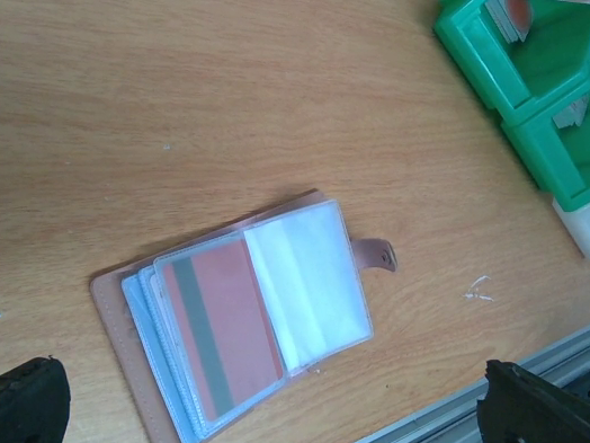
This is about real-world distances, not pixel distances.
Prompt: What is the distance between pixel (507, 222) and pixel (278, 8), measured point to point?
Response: About 298 mm, straight-line.

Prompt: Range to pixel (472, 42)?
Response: Its depth is about 369 mm.

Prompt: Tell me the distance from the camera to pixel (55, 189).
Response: 202 mm.

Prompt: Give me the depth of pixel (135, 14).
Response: Its depth is about 235 mm.

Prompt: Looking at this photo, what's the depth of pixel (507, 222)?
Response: It's roughly 440 mm from the lens.

